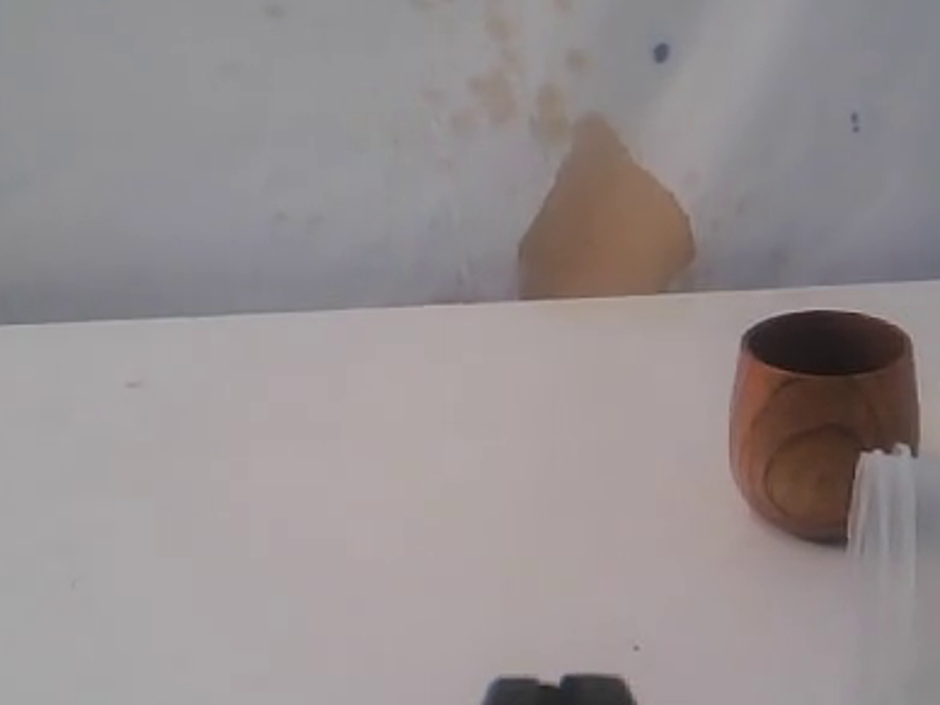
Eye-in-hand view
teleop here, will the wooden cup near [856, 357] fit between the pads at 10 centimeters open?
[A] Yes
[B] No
[A] Yes
